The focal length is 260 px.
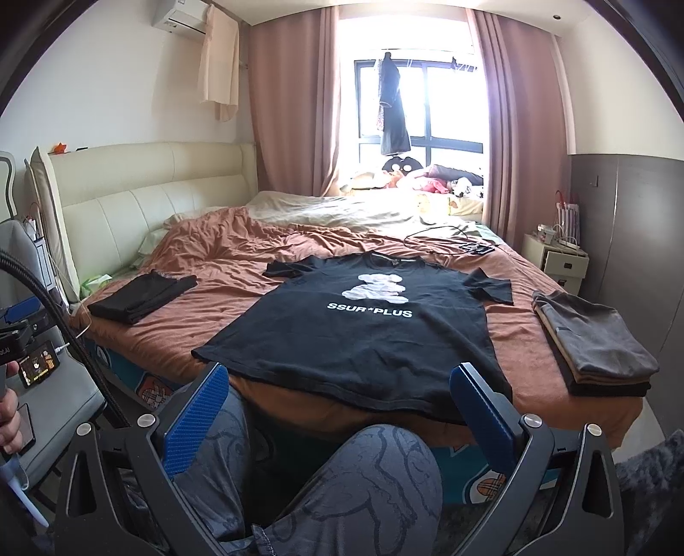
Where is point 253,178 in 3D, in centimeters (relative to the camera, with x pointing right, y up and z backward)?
(-78.3, 105.0, -223.1)

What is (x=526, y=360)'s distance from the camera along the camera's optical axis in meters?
0.463

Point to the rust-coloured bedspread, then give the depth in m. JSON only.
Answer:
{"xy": [222, 265], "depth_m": 1.135}

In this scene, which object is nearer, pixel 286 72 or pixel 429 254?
pixel 429 254

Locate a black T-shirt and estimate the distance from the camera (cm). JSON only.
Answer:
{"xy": [363, 334], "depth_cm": 59.1}

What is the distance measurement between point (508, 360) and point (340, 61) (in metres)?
2.425

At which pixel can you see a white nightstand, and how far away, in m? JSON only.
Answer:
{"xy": [555, 257], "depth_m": 1.397}

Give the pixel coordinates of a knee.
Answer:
(376, 479)

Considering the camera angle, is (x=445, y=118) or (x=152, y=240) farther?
(x=445, y=118)

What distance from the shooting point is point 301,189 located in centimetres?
219.4

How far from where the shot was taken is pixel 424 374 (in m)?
0.458

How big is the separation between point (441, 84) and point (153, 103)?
9.500 ft

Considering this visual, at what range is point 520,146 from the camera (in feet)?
4.983

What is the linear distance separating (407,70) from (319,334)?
3.247 meters

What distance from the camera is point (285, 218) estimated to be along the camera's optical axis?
1617mm

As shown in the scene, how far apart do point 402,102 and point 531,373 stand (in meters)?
2.509

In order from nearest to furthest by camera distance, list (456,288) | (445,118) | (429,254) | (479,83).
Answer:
(456,288)
(429,254)
(479,83)
(445,118)

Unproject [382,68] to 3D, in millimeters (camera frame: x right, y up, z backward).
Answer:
(404, 2104, -1857)

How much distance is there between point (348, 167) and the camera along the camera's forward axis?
211.7 cm

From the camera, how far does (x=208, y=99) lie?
1.373 meters

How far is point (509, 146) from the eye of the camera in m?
1.554

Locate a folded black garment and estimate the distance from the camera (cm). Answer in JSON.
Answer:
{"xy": [142, 297], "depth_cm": 70.9}
